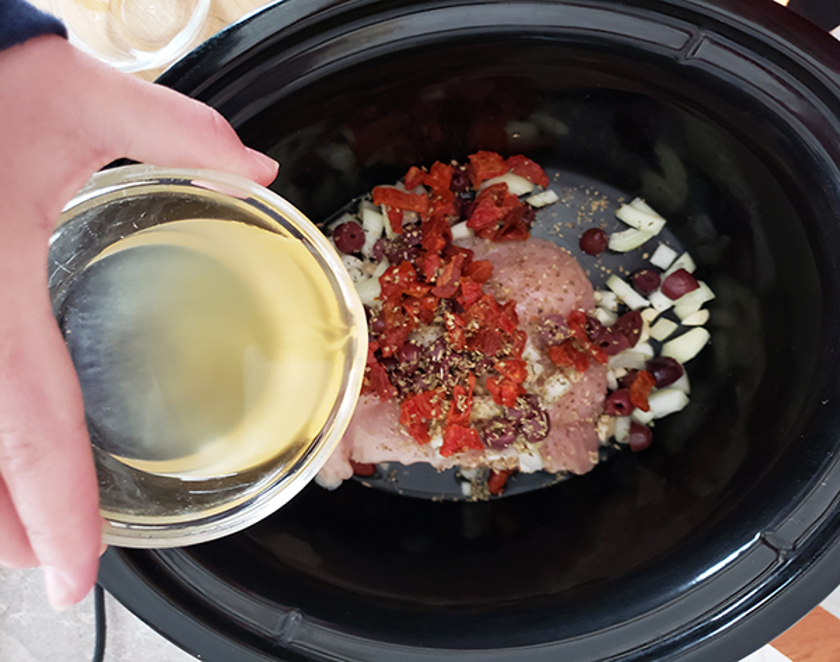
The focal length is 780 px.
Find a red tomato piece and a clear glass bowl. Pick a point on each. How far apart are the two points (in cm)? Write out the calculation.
Red tomato piece: at (401, 199), depth ≈ 33.2 cm
Clear glass bowl: at (223, 493), depth ≈ 23.6 cm
Difference across the image ≈ 11.8 cm
Depth difference = 33.2 - 23.6 = 9.6 cm
Straight-line distance = √(difference across the image² + depth difference²) = √(11.8² + 9.6²) = 15.2 cm
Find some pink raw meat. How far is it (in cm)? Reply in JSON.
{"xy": [534, 300], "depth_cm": 32.9}
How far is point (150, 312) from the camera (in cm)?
22.2
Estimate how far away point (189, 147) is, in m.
0.220
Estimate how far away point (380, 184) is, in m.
0.342
